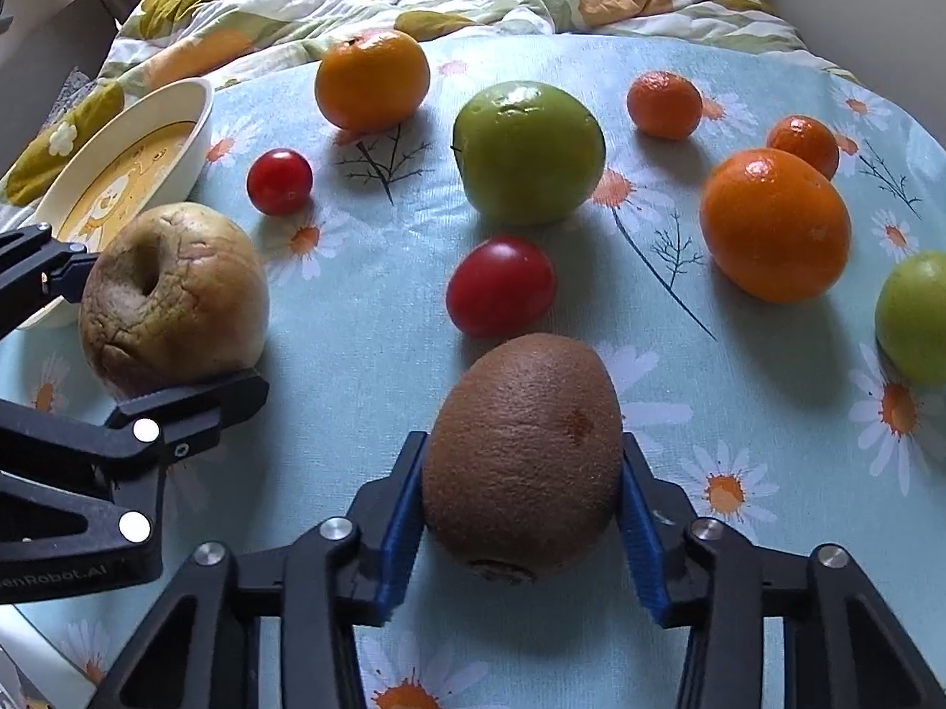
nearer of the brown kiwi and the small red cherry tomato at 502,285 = The brown kiwi
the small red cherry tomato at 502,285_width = 3.5 centimetres
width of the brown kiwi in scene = 4.6 centimetres
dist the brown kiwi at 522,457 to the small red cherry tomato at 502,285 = 5.6 centimetres
